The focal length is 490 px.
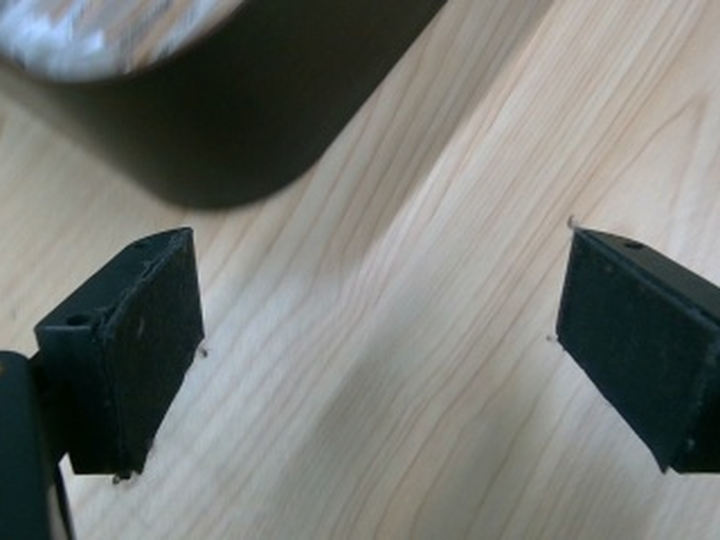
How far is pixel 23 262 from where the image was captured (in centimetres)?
16.8

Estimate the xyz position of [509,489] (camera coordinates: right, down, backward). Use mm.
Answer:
(36, 53, -119)

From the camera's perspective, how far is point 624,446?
0.387 ft

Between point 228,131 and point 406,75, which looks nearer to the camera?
point 228,131

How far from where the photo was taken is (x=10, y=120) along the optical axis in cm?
19.6

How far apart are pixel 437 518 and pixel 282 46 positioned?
0.122m

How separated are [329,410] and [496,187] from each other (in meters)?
0.081

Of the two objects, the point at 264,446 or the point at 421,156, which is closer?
the point at 264,446

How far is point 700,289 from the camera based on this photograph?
0.075m

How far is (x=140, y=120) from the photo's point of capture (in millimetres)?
116

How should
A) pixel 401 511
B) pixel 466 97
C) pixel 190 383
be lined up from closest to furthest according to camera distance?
pixel 401 511
pixel 190 383
pixel 466 97

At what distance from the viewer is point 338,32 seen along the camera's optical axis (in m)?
0.135

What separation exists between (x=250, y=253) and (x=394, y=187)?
50 mm

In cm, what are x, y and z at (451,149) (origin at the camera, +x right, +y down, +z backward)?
(2.9, -3.8, -15.5)

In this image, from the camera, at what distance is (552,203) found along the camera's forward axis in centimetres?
14.3

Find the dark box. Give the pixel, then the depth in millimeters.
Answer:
(241, 102), 122 millimeters

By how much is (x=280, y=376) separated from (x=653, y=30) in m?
0.161

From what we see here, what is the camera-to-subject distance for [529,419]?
12.3 cm
